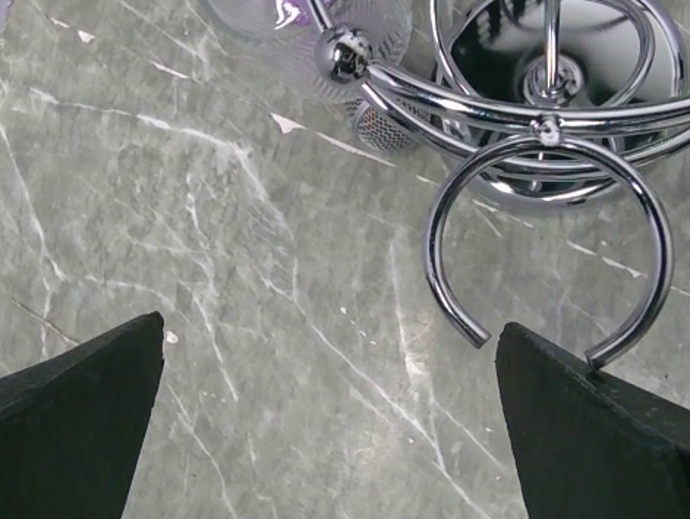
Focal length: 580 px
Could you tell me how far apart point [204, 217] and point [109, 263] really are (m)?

approximately 0.090 metres

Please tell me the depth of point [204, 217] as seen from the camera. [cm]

approximately 42.2 centimetres

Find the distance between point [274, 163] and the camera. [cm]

approximately 40.6 centimetres

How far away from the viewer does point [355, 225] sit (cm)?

approximately 38.7 centimetres

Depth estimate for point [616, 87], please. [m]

approximately 0.340 metres

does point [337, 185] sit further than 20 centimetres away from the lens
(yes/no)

yes

